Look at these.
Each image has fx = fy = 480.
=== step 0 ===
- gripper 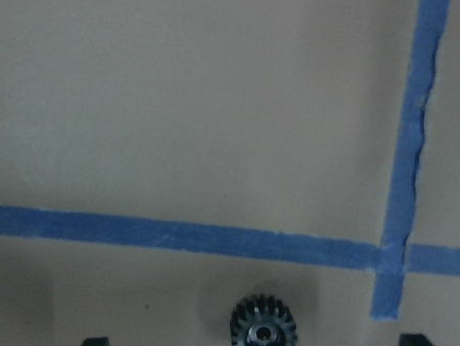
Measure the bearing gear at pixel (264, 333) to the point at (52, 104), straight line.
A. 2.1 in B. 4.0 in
B.

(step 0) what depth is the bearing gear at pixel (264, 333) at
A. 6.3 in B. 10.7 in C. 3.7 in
A.

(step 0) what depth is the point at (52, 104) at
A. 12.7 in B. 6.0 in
B.

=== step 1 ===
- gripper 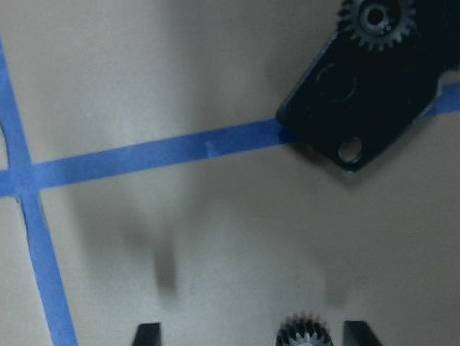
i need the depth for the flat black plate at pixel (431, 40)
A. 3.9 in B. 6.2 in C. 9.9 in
B.

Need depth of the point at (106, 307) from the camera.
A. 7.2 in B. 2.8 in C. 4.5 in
A.

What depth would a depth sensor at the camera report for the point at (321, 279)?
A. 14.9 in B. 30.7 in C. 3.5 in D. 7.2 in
D.

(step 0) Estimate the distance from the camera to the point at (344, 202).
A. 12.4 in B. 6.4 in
B.

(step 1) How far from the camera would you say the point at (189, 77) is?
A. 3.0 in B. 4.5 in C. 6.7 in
C.

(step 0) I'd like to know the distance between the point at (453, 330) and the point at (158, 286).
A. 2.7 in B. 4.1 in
B.

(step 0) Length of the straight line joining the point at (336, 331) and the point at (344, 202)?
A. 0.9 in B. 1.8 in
B.

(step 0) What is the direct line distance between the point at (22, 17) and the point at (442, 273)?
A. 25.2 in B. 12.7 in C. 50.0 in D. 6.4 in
D.

